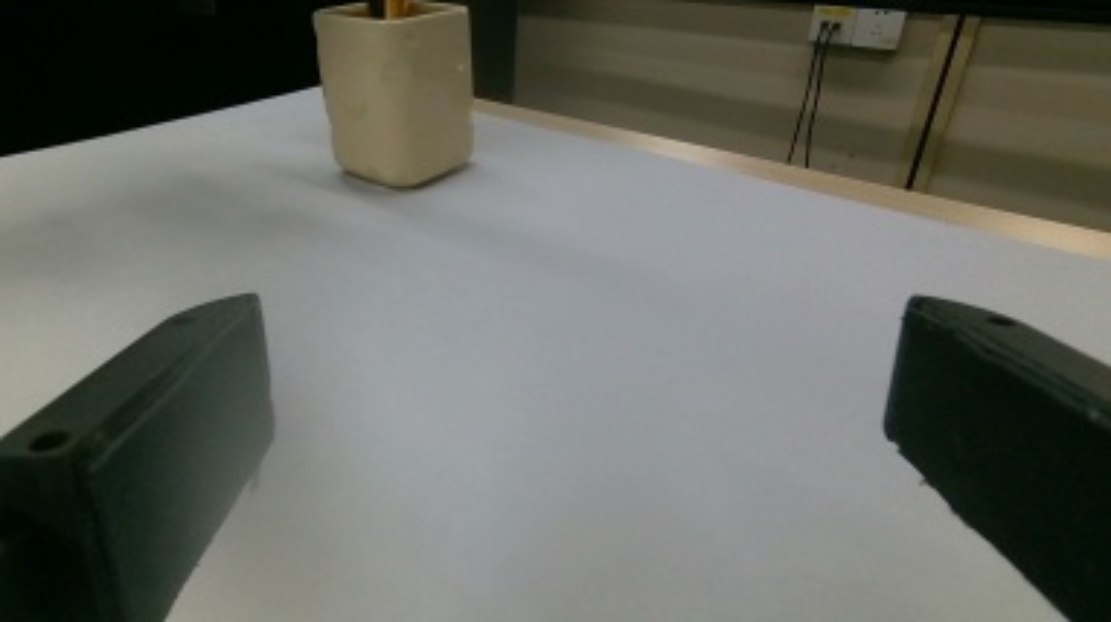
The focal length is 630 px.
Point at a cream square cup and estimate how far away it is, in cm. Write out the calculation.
Location: (394, 62)
Opposite edges: (392, 22), (400, 188)
Size in the image = √((400 - 392)² + (188 - 22)²) = 166 px
Actual size ≈ 10.3 cm
Depth = focal length × actual size / size in the image = 630 × 10.3 / 166 = 39.1 cm
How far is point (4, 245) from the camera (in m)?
0.36
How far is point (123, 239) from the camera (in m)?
0.36
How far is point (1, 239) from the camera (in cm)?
36.7
